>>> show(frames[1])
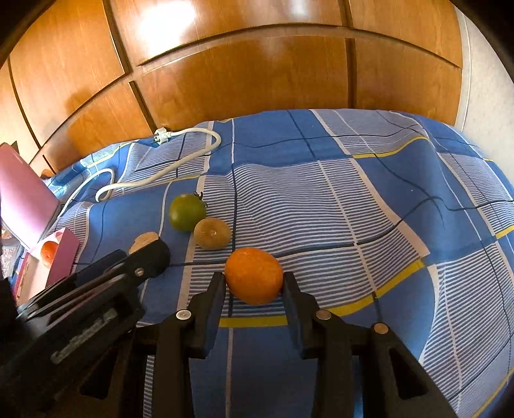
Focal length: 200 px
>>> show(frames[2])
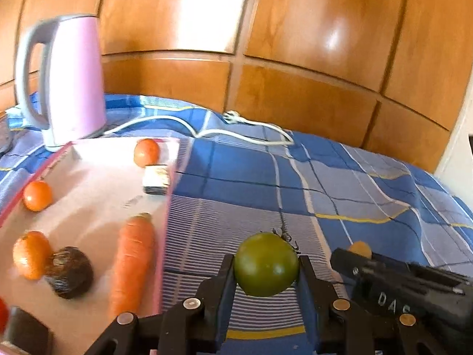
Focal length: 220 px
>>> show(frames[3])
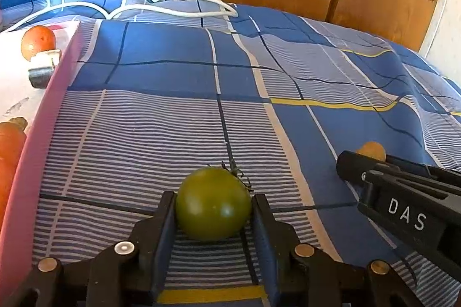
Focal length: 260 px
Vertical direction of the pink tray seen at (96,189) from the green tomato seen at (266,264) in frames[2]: up
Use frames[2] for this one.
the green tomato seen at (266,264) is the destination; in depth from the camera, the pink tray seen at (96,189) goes closer
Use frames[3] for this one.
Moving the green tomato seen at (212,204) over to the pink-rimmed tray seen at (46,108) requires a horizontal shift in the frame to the left.
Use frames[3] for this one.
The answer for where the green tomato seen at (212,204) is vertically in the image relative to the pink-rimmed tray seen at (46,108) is down.
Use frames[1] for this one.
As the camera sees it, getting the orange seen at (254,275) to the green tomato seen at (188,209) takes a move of 0.05 m to the left, 0.04 m up and 0.05 m forward.
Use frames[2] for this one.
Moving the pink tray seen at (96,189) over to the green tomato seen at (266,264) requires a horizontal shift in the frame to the right.
